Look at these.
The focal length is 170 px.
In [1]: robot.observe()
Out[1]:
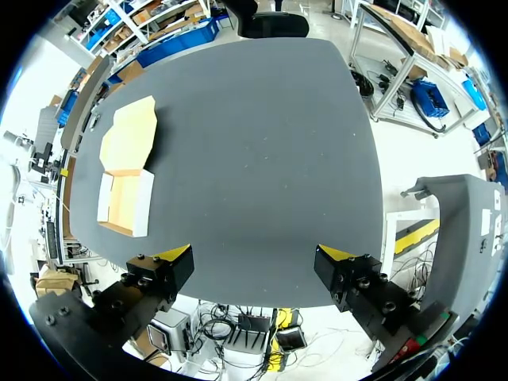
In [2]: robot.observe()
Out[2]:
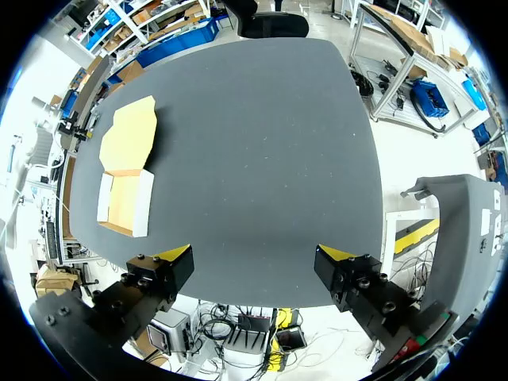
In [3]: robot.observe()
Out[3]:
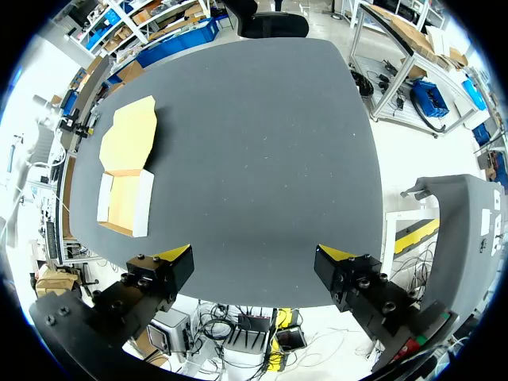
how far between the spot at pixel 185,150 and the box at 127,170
0.158 m.
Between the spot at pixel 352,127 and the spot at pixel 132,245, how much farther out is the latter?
0.042 m.
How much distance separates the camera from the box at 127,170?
0.309 m.
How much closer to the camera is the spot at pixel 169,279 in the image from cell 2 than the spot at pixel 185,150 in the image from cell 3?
0.250 m.
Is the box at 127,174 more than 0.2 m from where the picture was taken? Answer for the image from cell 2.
Yes.
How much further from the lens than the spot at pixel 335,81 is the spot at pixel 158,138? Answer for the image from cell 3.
0.052 m.
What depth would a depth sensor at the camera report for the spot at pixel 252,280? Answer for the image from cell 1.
0.258 m.
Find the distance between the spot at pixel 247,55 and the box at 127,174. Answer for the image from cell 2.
0.452 m.
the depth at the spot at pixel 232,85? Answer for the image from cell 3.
0.332 m.
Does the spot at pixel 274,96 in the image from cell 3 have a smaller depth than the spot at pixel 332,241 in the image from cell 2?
No.
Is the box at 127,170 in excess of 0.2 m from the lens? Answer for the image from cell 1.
Yes.
